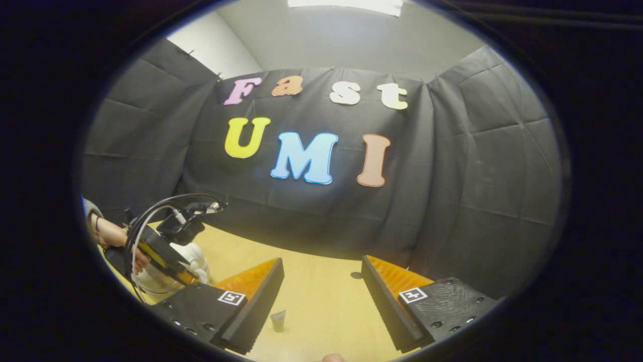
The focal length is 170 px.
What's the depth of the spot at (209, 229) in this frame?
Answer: 647 mm
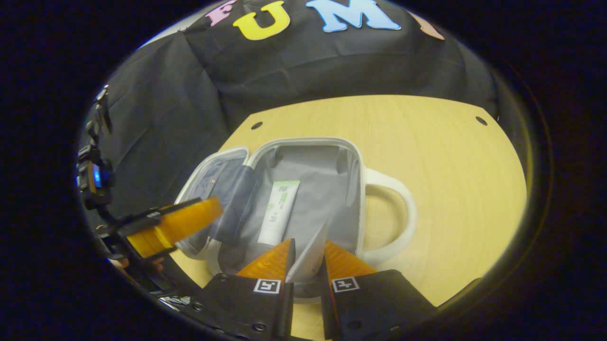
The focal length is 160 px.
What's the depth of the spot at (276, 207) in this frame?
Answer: 268 mm
